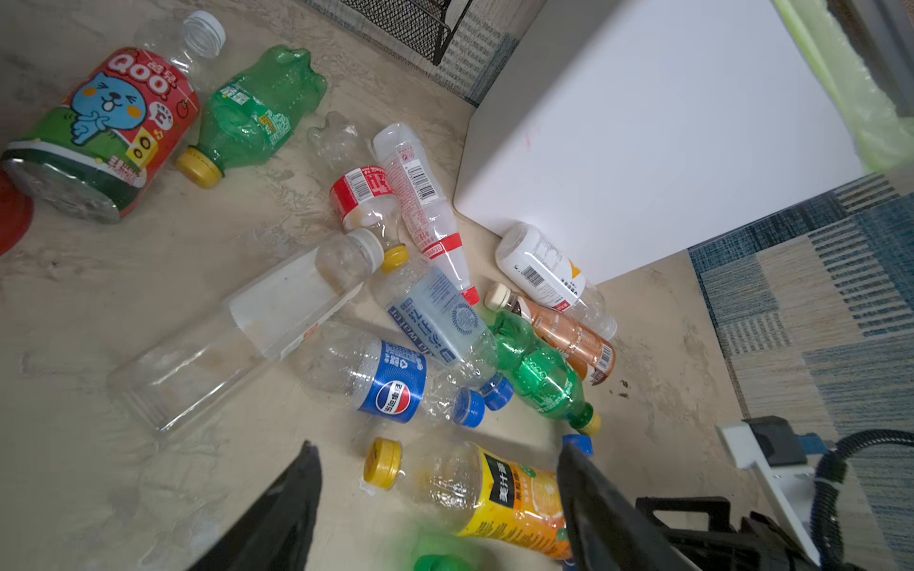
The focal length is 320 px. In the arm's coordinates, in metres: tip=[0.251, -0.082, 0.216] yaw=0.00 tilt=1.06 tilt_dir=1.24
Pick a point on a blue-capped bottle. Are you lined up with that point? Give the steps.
Blue-capped bottle: at (369, 375)
Where the gripper would land if it went straight down: (313, 461)
Gap right in the image ≈ 0.019 m
Gap up in the image ≈ 0.053 m
Image right, in the arm's axes = (cos(yaw), sin(yaw)) = (cos(0.00), sin(0.00)) = (1.000, 0.000)
Image up, in the arm's axes = (-sin(yaw), cos(yaw)) = (0.000, 1.000)
Move = gap right · image right + gap up · image up = 0.019 · (1.000, 0.000) + 0.053 · (0.000, 1.000) = (0.019, 0.053) m
Goal = tip + move = (0.251, -0.082) + (0.019, 0.053) = (0.270, -0.029) m
Distance to move = √(0.019² + 0.053²) = 0.056 m
Lined up (within 0.02 m)? 0.056 ≥ 0.02, so no
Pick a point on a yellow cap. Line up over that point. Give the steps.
Yellow cap: at (382, 462)
Where the gripper would land if it went straight down: (313, 461)
Gap right in the image ≈ 0.039 m
Gap up in the image ≈ -0.001 m
Image right, in the arm's axes = (cos(yaw), sin(yaw)) = (cos(0.00), sin(0.00)) = (1.000, 0.000)
Image up, in the arm's axes = (-sin(yaw), cos(yaw)) = (0.000, 1.000)
Move = gap right · image right + gap up · image up = 0.039 · (1.000, 0.000) + (-0.001) · (0.000, 1.000) = (0.039, -0.001) m
Goal = tip + move = (0.251, -0.082) + (0.039, -0.001) = (0.290, -0.083) m
Distance to move = √(0.039² + (-0.001)²) = 0.039 m
Lined up already (within 0.02 m)? 0.039 ≥ 0.02, so no
